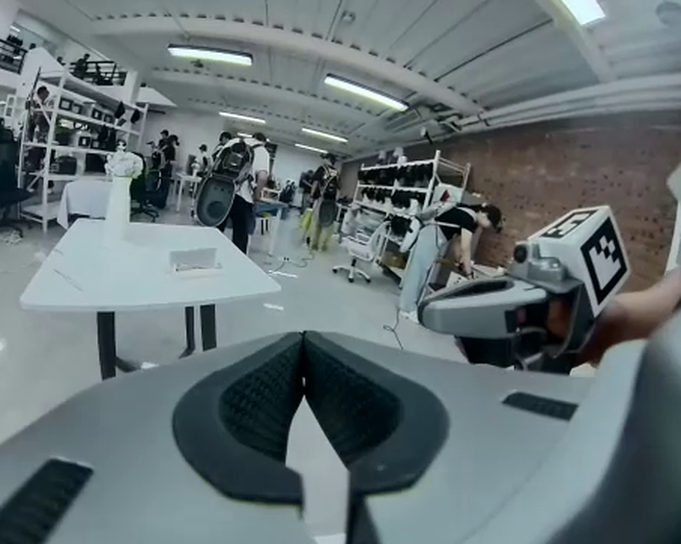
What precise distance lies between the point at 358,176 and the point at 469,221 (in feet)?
12.265

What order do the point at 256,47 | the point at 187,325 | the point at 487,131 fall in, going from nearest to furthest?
the point at 187,325 → the point at 256,47 → the point at 487,131

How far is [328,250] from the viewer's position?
4363mm

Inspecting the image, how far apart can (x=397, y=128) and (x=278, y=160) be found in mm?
2744

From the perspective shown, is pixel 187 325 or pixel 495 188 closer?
pixel 187 325

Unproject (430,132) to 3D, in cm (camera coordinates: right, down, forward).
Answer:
(172.6, -241.2, 354.0)

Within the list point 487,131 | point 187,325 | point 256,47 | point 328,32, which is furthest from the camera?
point 487,131

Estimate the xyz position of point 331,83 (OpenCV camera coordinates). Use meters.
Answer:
(-0.028, -2.427, 2.312)

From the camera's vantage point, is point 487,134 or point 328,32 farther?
point 487,134

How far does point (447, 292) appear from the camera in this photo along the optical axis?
0.682 ft

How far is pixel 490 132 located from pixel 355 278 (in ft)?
9.598

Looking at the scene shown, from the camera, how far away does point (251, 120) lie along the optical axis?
4122 mm

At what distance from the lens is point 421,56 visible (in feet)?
6.224

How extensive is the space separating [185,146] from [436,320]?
230.88 inches

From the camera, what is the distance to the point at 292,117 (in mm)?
4328

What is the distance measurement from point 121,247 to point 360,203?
5071 mm

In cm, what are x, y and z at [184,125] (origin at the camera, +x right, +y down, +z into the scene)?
(-352.9, -327.4, 366.4)

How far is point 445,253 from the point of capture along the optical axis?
108.44 inches

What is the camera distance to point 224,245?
0.919 metres

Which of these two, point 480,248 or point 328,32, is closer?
point 328,32

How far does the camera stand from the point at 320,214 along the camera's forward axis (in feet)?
11.920

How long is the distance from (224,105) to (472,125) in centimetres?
498.1

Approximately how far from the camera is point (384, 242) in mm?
4014
